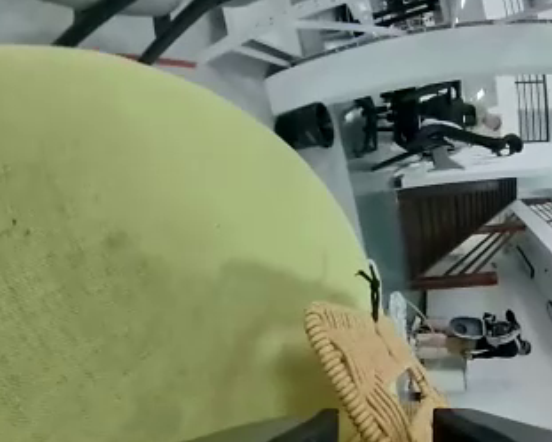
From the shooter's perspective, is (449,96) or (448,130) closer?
(448,130)

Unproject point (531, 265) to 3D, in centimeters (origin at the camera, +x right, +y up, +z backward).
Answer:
(474.9, -64.1, -348.6)

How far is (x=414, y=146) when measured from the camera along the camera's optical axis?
162.0 cm

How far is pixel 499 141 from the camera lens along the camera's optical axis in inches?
52.63

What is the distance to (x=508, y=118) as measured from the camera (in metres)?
4.806

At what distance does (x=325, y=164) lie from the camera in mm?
1648

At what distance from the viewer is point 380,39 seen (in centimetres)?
119.5

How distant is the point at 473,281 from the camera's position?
287.8 cm

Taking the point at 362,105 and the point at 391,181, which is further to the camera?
the point at 391,181

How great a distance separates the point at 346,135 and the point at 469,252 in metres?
3.584

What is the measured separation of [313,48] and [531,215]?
5482 mm

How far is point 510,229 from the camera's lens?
12.571 ft

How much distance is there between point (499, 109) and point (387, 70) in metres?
6.205

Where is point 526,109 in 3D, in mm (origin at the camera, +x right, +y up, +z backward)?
(5546, 3150, -4527)

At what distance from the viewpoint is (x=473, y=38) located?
37.00 inches

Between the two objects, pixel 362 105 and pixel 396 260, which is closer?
pixel 362 105

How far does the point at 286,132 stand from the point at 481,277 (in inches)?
125.99

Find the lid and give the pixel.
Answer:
(380, 403)
